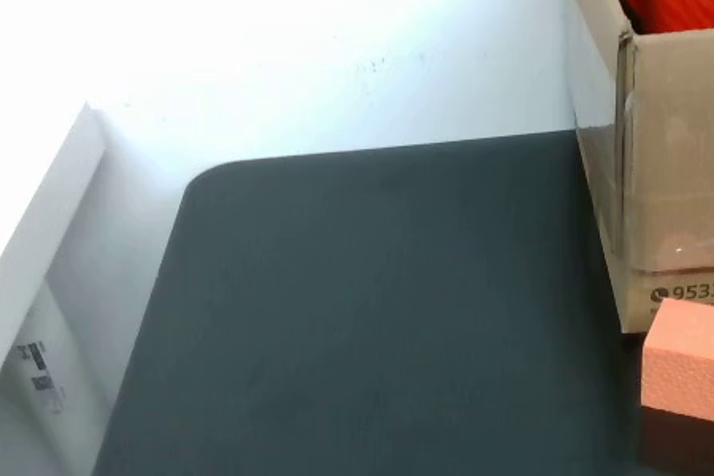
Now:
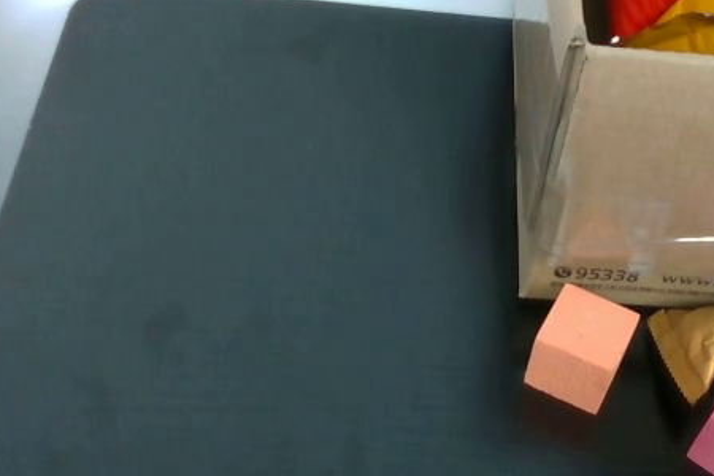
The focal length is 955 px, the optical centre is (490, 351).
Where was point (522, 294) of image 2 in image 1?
[625, 329]
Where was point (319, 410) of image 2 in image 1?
[442, 456]
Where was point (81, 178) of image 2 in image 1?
[203, 308]
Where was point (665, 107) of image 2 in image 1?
out of view
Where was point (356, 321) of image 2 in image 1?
[466, 379]
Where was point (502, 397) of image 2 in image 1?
[621, 425]
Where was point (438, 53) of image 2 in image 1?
[509, 165]
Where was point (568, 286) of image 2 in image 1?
[667, 299]
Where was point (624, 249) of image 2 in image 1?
[713, 252]
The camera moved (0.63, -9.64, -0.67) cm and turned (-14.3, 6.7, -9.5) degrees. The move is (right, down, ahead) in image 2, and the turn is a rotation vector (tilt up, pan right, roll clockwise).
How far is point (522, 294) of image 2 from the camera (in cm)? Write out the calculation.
Match in image 1: (625, 329)
Lens distortion: small
Without the rotation = (625, 329) rotated by (14.3, -6.7, 9.5) degrees = (537, 101)
Parallax in y = 101 - 294 = -193 px
Pixels from centre = 101 - 351 = -250 px
Depth = (focal length * move down - pixels from centre * move ahead) / parallax = (955 * (-9.64) - (-250) * (-0.67)) / (-193) = (-9206.2 - 167.5) / (-193) = -9373.7 / (-193) = 48.6 cm
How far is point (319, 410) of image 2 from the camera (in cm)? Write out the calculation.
Match in image 1: (442, 456)
Lens distortion: small
Without the rotation = (442, 456) rotated by (14.3, -6.7, 9.5) degrees = (331, 198)
Parallax in y = 198 - 410 = -212 px
Pixels from centre = 198 - 351 = -153 px
Depth = (focal length * move down - pixels from centre * move ahead) / parallax = (955 * (-9.64) - (-153) * (-0.67)) / (-212) = (-9206.2 - 102.51) / (-212) = -9308.71 / (-212) = 43.9 cm
